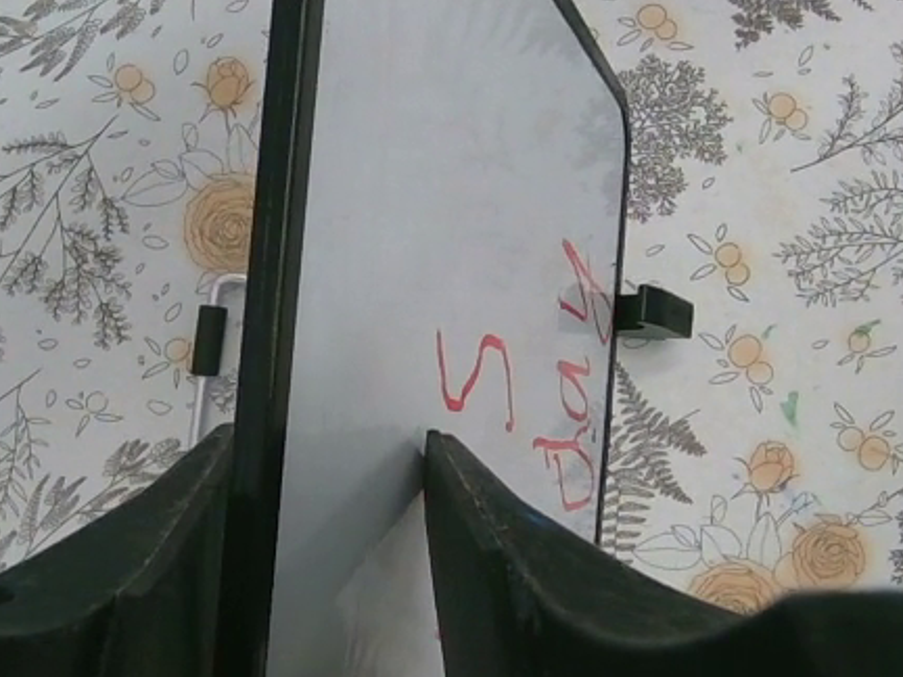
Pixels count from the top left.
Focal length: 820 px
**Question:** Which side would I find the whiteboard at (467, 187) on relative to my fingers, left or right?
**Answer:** right

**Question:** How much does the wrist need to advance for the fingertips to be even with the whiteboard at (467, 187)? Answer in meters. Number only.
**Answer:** 0.052

